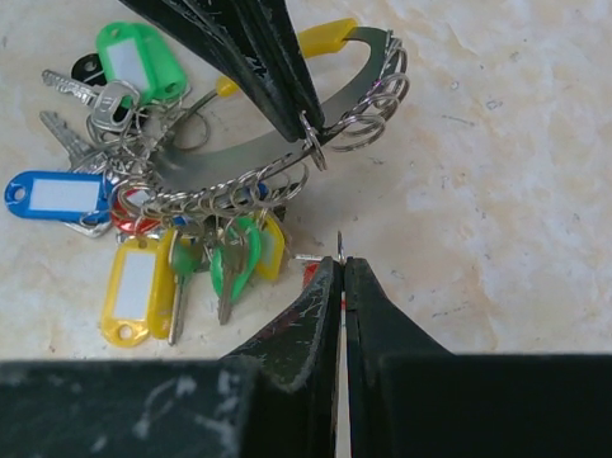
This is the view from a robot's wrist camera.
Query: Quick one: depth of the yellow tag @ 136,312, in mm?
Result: 217 millimetres.
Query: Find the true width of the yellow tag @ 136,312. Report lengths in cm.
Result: 2.9 centimetres.
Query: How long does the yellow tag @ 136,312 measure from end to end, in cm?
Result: 4.7 centimetres.
